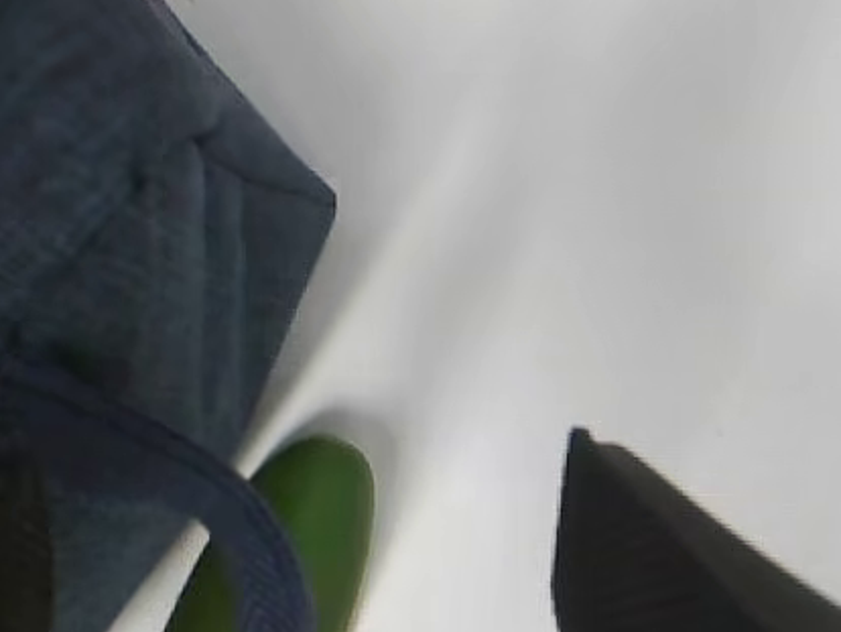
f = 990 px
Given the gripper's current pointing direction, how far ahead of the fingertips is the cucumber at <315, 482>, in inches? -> 4.6 in
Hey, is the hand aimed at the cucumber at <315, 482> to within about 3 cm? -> No
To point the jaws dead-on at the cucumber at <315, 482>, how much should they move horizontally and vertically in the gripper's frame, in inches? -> 0.2 in right, 3.0 in down
